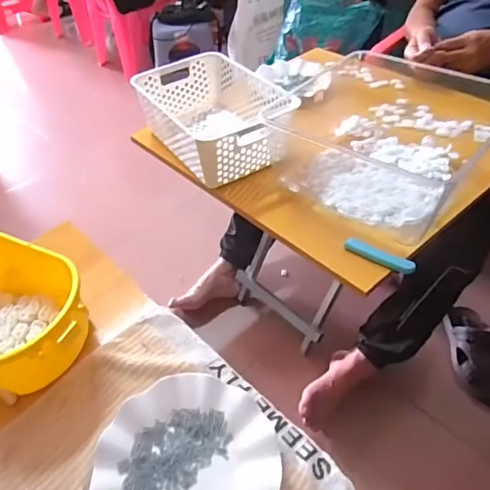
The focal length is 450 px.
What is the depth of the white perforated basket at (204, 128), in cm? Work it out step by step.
Opposite edges: (130, 78), (271, 159)
True size ≈ 31.8 cm
Size in the image = √((271 − 130)² + (159 − 78)²) = 163 px
Depth = focal length × true size ÷ size in the image = 450 × 31.8 ÷ 163 = 87.8 cm
